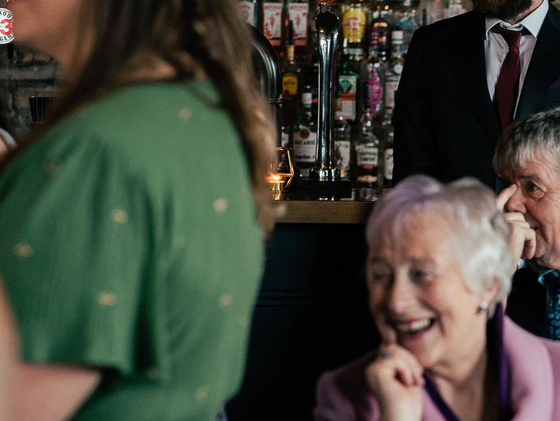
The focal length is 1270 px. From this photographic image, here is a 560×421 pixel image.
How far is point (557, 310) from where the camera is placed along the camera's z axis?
95.1 inches

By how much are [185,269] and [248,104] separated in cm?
23

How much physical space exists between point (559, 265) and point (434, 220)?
0.74m

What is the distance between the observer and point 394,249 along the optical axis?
1761 mm

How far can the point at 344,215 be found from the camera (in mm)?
2901

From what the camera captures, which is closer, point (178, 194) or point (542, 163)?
point (178, 194)

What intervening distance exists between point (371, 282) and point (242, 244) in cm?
50

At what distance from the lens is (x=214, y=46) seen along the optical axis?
140 centimetres

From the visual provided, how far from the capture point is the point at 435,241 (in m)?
1.74

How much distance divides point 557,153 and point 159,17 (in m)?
1.18

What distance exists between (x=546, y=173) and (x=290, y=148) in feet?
8.16

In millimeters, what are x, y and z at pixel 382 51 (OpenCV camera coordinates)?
(390, -606, 4872)

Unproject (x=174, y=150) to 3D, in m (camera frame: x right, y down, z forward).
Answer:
(-0.10, -0.06, 1.27)

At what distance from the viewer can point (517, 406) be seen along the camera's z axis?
1737 mm

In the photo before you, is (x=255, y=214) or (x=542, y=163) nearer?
(x=255, y=214)

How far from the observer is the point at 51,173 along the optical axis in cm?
123

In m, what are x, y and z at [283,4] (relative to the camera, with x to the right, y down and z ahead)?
(0.02, -0.83, 5.22)

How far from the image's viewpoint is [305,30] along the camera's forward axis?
513 centimetres

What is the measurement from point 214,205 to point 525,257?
50.0 inches

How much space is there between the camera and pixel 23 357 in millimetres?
1217
